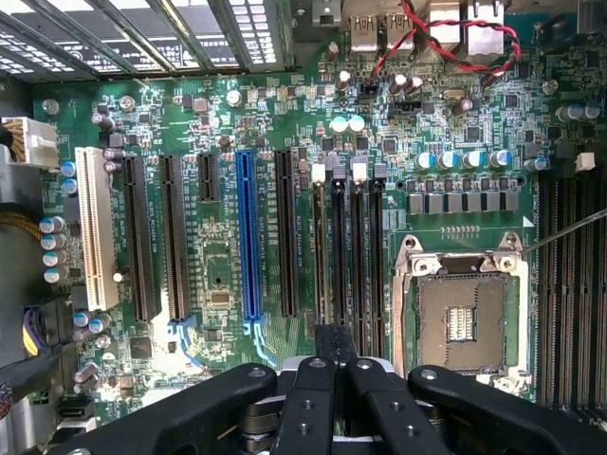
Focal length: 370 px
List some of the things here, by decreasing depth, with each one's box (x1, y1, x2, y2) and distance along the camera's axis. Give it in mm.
- green motherboard: [34, 46, 600, 423]; 202 mm
- white cable connector: [0, 117, 59, 169]; 189 mm

